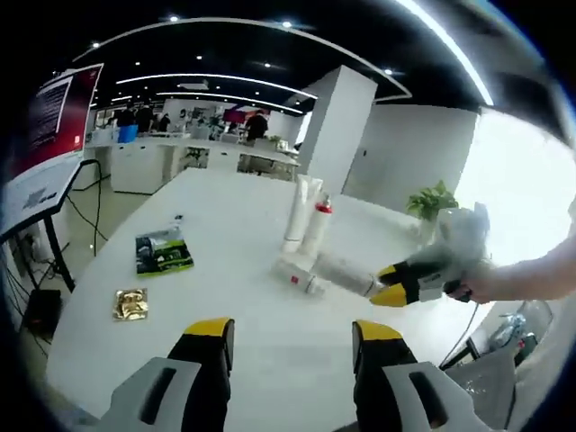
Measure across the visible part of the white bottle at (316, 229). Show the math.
Physical span ≈ 15.5 cm
Opposite edges: (307, 254), (329, 196)
Apparent span = √((329 − 307)² + (254 − 196)²) = 62 px
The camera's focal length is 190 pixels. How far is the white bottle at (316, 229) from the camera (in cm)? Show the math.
Depth = focal length × physical span / apparent span = 190 × 15.5 / 62 = 47.5 cm
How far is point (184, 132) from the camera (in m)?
3.677
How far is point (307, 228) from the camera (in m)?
0.458
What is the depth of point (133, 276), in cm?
24.5
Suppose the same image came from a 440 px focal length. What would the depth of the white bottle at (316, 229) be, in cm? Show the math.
Depth = focal length × physical span / apparent span = 440 × 15.5 / 62 = 110.0 cm
